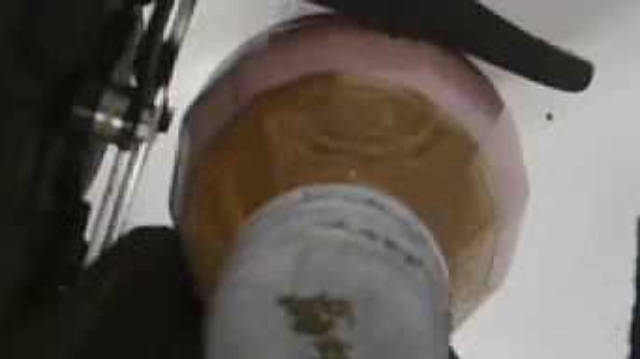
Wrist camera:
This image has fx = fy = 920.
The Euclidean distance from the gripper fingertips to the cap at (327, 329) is 2.9cm.
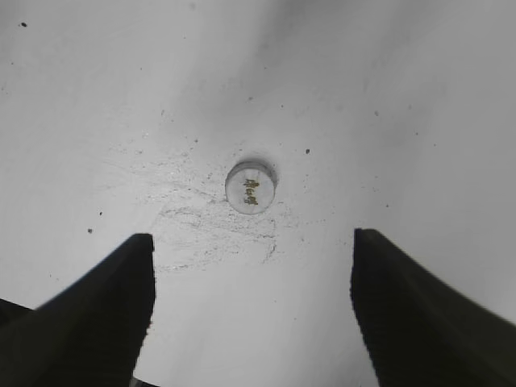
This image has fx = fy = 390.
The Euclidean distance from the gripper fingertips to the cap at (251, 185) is 10.2cm.
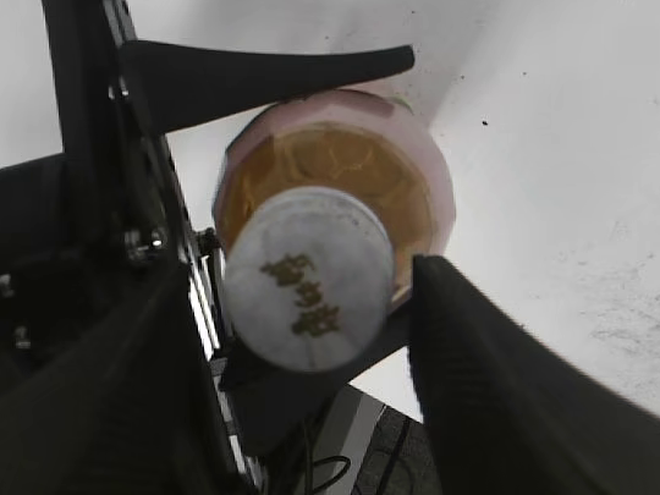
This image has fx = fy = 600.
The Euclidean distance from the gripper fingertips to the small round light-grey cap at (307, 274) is 3.6cm.
